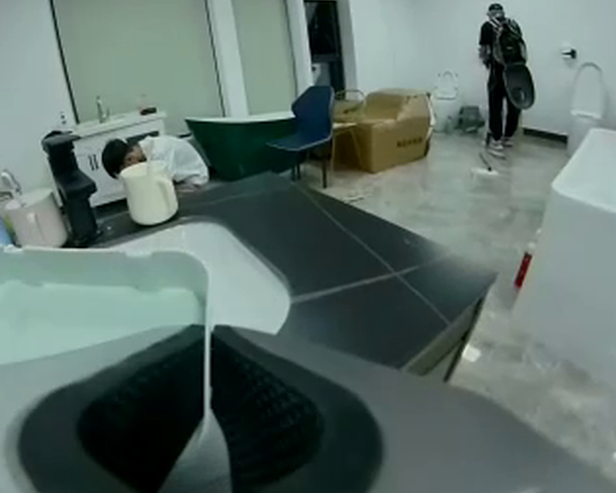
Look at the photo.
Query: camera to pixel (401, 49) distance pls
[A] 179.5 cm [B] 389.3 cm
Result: B
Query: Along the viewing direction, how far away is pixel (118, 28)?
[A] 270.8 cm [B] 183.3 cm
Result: B
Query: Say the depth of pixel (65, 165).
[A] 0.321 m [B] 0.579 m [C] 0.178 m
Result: A
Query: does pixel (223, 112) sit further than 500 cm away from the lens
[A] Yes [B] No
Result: B
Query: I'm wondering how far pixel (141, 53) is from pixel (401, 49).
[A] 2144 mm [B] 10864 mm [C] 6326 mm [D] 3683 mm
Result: D
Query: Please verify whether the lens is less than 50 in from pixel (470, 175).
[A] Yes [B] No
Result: B
